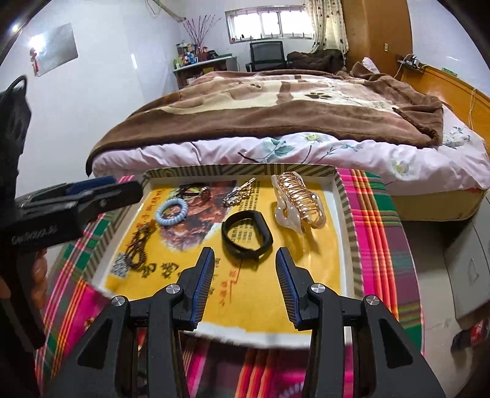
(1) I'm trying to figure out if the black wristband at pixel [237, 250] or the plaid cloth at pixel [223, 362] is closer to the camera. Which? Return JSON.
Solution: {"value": "plaid cloth"}
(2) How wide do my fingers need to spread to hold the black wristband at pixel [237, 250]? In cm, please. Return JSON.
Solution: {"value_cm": 5.2}
